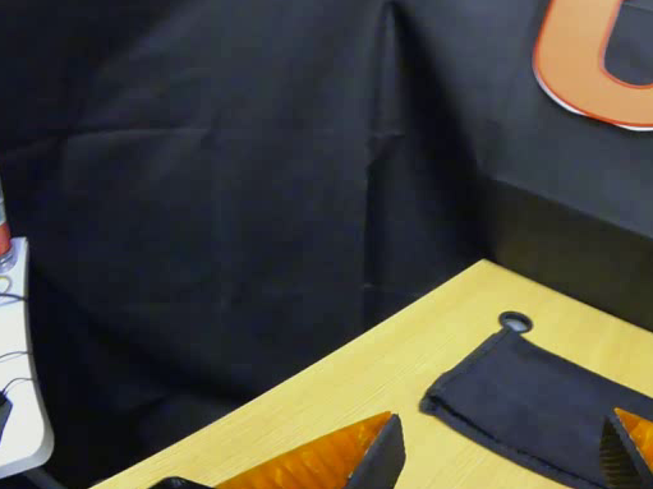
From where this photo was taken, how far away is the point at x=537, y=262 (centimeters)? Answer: approx. 61.2 centimeters
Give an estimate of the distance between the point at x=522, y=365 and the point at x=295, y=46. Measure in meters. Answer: approx. 0.641 meters
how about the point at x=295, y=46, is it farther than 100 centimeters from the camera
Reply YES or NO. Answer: NO
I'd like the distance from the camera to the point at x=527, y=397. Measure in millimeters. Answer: approx. 376 millimeters
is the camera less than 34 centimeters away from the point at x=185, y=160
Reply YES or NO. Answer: NO
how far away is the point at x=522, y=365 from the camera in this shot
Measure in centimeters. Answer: approx. 42.2 centimeters
